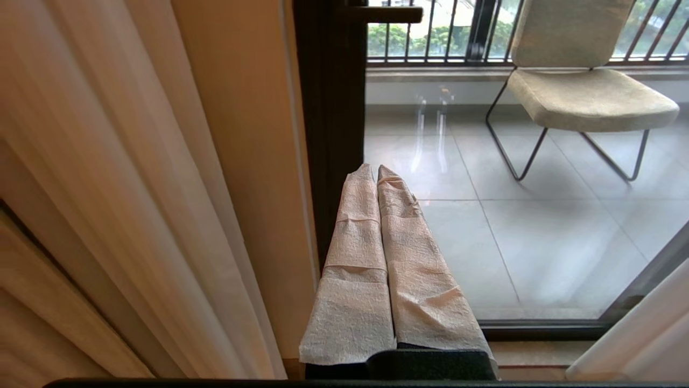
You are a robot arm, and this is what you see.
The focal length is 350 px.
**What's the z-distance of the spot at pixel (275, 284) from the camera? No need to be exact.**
0.80 meters

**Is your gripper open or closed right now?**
My gripper is closed, with its two wrapped fingers together.

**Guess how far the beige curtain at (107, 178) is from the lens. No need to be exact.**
0.42 meters

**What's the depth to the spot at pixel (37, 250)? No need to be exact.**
0.52 meters

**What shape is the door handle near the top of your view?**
A straight horizontal bar

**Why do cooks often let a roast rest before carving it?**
Resting helps the meat hold on to its juices when it is cut.

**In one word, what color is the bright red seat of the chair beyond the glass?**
Beige

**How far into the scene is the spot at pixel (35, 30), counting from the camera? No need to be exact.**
0.31 meters

